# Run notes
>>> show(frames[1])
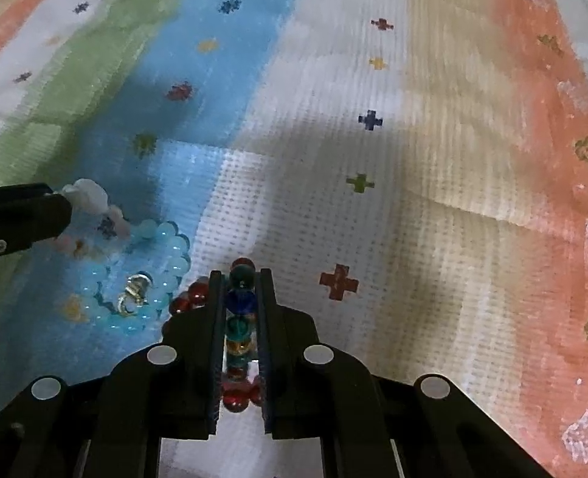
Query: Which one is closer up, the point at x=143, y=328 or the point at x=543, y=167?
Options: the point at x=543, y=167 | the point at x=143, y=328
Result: the point at x=143, y=328
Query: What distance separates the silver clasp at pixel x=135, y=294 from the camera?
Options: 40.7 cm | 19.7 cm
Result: 19.7 cm
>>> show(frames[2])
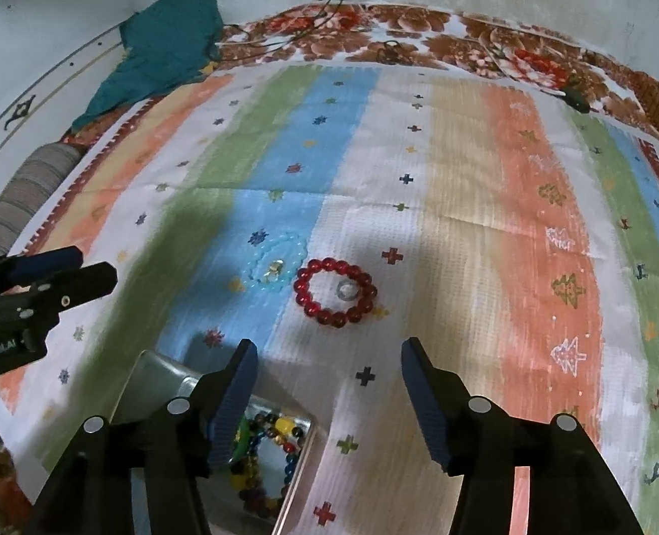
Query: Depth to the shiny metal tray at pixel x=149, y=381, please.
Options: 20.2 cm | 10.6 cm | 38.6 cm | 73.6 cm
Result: 20.2 cm
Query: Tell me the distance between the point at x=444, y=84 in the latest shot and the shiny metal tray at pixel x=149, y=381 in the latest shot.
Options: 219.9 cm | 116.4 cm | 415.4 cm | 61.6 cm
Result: 61.6 cm
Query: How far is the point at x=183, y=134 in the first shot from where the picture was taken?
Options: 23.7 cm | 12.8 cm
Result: 23.7 cm
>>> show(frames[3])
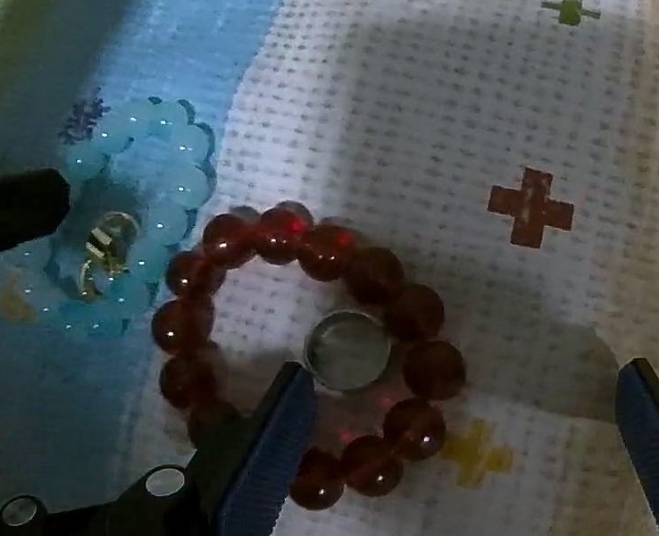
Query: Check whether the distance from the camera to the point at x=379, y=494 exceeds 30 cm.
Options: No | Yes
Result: No
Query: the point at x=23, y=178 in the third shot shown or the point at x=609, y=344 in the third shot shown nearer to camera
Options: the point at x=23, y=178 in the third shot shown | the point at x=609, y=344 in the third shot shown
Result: the point at x=609, y=344 in the third shot shown
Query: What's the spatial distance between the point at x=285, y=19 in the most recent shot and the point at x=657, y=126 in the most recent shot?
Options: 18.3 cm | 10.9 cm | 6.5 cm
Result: 10.9 cm
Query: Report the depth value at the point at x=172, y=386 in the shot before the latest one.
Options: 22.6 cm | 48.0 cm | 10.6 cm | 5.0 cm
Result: 22.6 cm
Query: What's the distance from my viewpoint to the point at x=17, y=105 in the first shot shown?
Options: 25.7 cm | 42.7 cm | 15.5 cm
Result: 25.7 cm
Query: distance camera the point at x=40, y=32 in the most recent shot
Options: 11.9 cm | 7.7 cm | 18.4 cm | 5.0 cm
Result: 18.4 cm
